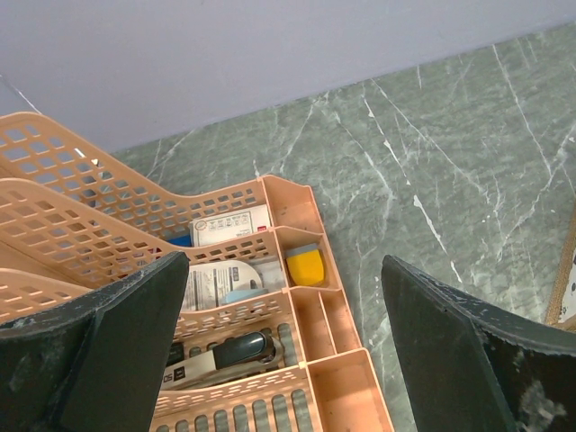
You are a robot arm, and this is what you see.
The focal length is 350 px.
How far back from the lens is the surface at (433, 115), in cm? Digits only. 60.0
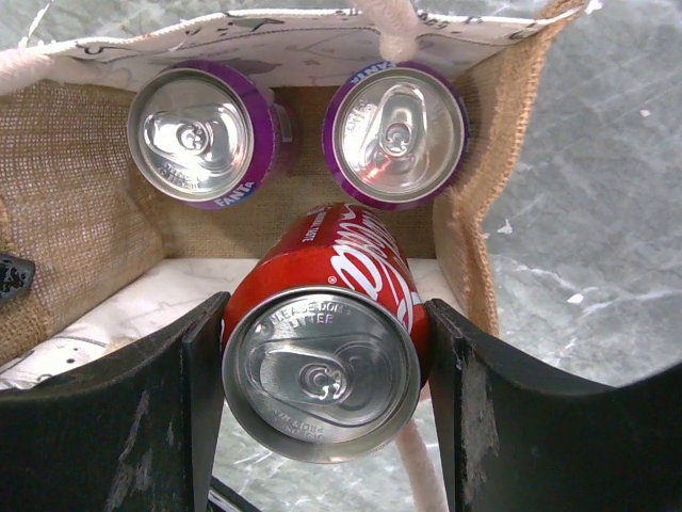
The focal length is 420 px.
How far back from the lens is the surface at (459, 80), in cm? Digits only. 18.7
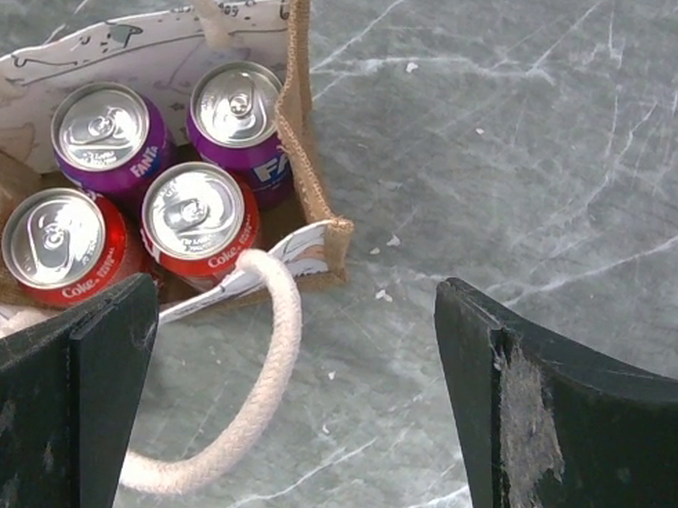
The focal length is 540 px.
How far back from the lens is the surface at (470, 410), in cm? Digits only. 12.1
